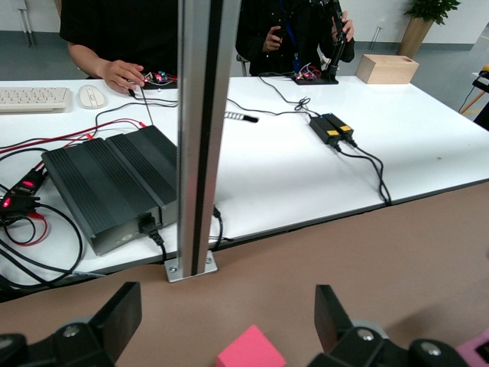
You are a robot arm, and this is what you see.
end effector move to the metal post near (200, 138) (L/R, U/D, F/B) - 3.7 centimetres left, 9.8 centimetres up and 14.4 centimetres forward
sideways alignment to the red block near (251, 352) - 1.6 centimetres right
distance camera to the red block near (251, 352) - 35.9 centimetres
